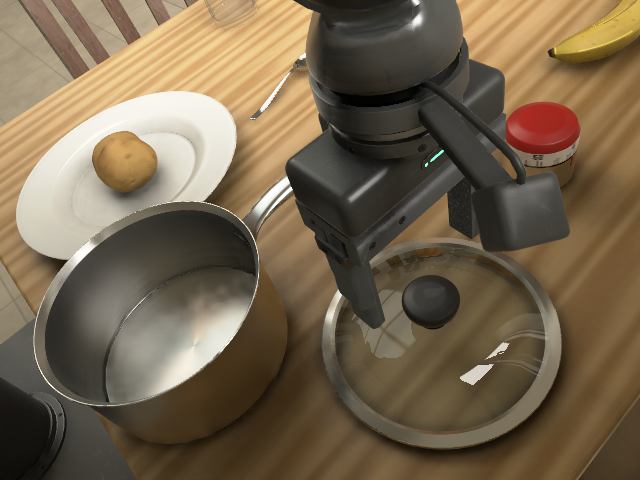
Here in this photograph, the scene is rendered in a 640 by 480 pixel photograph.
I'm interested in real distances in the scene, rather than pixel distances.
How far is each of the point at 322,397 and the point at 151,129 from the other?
0.43 metres

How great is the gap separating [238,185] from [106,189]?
0.17 metres

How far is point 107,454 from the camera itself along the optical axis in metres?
0.92

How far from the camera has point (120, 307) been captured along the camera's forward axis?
49.0 centimetres

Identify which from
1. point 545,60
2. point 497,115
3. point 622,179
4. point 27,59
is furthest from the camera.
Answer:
point 27,59

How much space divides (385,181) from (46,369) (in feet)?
0.94

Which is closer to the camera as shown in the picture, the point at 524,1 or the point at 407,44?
the point at 407,44

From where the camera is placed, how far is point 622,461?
0.99 m

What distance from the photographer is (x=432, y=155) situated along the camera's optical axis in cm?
25.0

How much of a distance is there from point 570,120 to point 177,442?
40.8cm

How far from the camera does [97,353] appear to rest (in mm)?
464

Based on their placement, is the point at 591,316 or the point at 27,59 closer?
the point at 591,316

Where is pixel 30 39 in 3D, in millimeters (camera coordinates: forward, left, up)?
(2854, 1549, 1073)

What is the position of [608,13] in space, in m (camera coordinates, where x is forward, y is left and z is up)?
(0.576, -0.312, 0.245)

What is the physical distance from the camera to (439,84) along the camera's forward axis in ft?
0.73

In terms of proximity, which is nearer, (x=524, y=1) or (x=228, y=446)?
(x=228, y=446)

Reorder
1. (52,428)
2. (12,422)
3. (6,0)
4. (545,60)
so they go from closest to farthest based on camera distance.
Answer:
(545,60)
(12,422)
(52,428)
(6,0)

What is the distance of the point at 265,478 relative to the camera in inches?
15.06

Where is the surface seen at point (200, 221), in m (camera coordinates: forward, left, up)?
(0.458, 0.103, 0.016)

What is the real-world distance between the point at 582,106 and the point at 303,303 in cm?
34.5

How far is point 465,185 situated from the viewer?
0.33 m

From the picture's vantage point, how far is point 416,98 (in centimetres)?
21.2

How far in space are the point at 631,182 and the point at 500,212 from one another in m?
0.36
